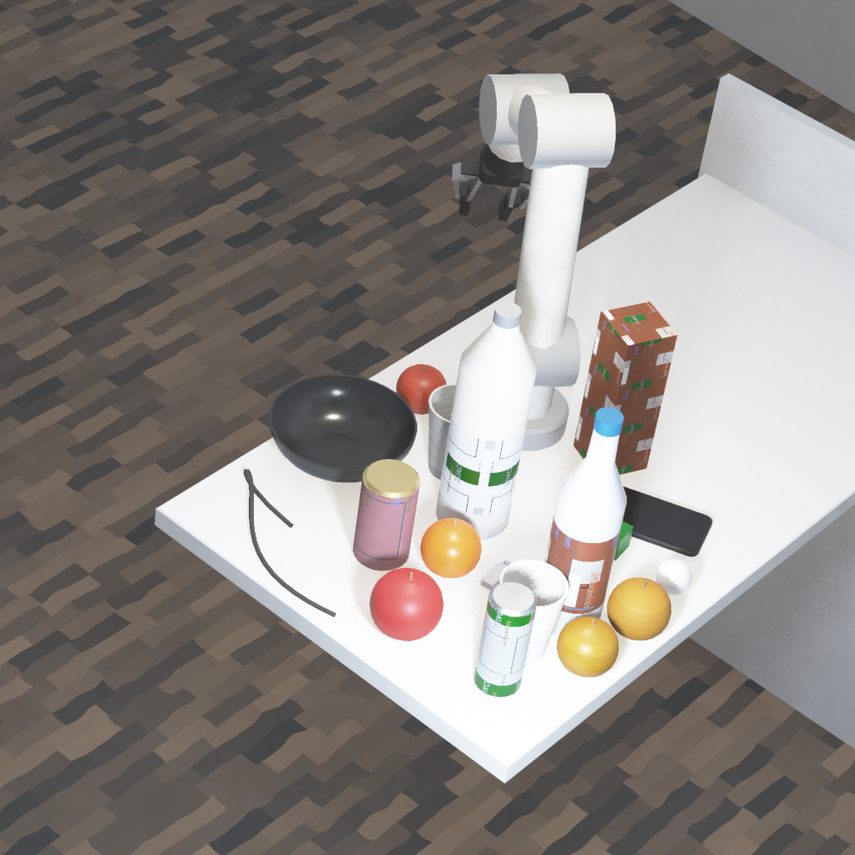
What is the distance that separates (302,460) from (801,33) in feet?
9.055

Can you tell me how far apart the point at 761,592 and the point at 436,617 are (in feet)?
4.069

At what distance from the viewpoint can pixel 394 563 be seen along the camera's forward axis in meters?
2.909

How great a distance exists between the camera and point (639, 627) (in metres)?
2.840

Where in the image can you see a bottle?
(589,522)

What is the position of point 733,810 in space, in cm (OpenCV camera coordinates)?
(46.4, 58.0, 381.5)

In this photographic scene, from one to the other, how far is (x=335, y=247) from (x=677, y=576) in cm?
200.0

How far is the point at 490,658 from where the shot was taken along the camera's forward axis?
9.014ft

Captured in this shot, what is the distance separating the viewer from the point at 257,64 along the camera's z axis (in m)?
5.252

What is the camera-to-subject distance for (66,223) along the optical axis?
475.0 centimetres

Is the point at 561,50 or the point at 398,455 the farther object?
the point at 561,50

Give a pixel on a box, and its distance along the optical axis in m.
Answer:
[627,380], 2.991 m

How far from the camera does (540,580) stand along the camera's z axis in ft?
9.267

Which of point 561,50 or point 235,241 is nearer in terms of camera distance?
point 235,241

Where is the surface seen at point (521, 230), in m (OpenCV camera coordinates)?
(0.183, -0.384, 4.908)

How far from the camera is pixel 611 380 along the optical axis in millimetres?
3005

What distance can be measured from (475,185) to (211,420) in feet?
4.167

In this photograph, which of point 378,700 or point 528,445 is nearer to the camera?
point 528,445

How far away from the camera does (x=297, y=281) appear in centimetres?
469.7
